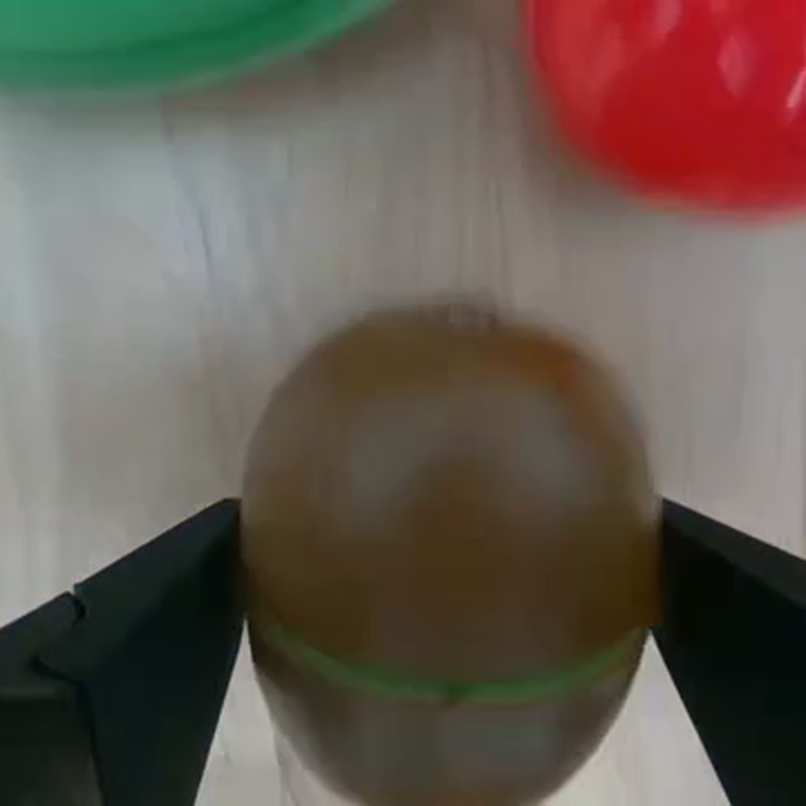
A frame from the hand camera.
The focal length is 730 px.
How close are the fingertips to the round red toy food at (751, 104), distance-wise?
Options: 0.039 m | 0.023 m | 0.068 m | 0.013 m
0.068 m

